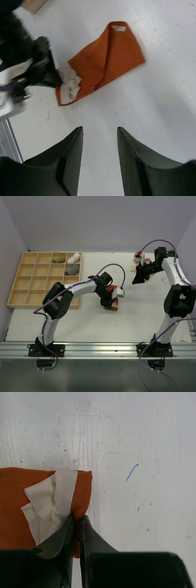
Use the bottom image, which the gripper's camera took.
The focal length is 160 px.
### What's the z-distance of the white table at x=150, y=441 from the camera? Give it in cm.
approximately 18.6 cm

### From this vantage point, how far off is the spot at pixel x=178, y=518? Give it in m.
approximately 0.215 m

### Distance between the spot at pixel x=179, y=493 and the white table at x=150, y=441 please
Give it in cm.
approximately 7.9 cm

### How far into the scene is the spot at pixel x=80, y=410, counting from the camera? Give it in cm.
approximately 15.4 cm

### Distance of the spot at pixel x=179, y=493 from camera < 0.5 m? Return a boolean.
true

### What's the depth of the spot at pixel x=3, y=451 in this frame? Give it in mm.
approximately 134 mm

